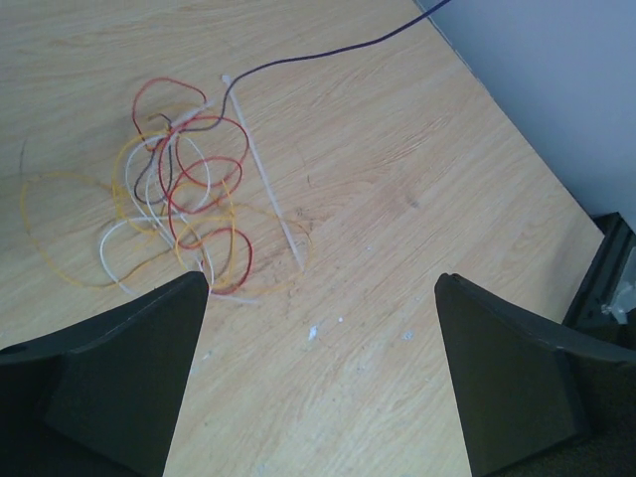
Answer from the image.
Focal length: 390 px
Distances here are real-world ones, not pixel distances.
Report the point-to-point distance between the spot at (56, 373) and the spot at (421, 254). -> About 45.5 cm apart.
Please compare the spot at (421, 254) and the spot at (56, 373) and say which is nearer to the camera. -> Pretty sure it's the spot at (56, 373).
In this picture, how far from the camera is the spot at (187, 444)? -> Maybe 31.6 cm.
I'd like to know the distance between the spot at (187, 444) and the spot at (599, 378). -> Around 33.1 cm, point to point.
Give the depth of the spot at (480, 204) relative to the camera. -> Looks like 56.2 cm.
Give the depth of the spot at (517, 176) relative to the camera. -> Around 62.0 cm.
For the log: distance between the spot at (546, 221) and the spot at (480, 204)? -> It's about 13.9 cm.
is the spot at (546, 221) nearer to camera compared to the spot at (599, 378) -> No.
